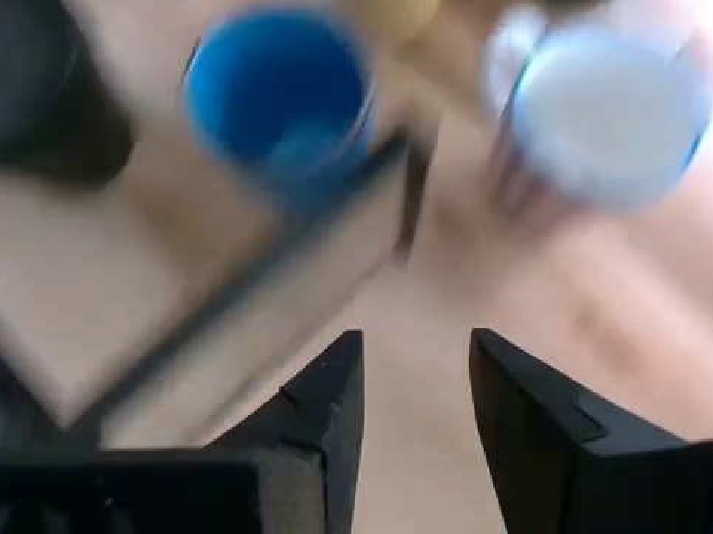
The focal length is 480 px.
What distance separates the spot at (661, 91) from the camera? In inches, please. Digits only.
8.4
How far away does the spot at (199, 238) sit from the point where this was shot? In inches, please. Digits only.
12.5
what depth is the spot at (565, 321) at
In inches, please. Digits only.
11.7
